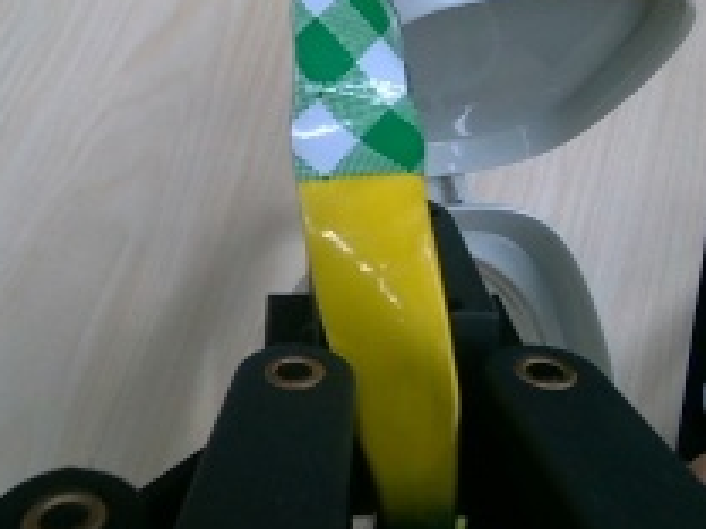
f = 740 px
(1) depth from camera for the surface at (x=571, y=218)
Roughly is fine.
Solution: Approximately 32 centimeters
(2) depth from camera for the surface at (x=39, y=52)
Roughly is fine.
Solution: Approximately 28 centimeters
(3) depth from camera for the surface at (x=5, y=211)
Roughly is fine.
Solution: Approximately 26 centimeters
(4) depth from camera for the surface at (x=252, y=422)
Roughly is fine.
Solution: Approximately 7 centimeters
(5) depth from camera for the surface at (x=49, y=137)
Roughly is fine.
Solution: Approximately 27 centimeters
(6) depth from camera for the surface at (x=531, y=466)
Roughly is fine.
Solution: Approximately 6 centimeters
